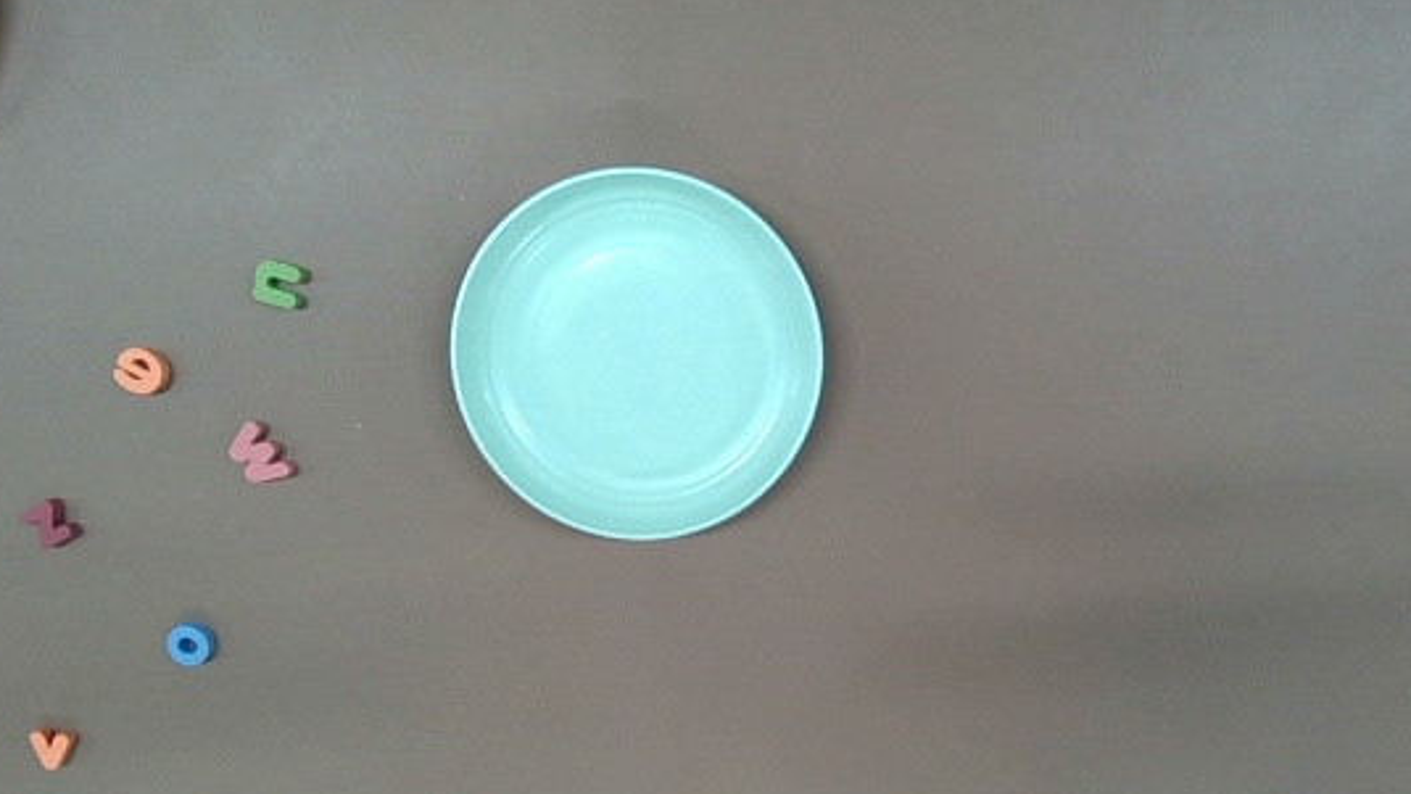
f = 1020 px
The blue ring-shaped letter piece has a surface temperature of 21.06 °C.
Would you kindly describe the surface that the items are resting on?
They are resting on a plain, flat, grey-brown surface.
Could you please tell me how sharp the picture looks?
Slightly soft, but clear enough
Find the true width of the green plate seen at x=636, y=354. Reply in plain English.
Somewhere near 0.200 metres.
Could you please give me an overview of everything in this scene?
A round, pale mint-green plate sits empty near the middle of the view. To its left are six small, colourful letter-shaped pieces in green, orange, pink, maroon and blue. The right side of the scene is clear.
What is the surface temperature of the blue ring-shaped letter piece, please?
21.06 °C
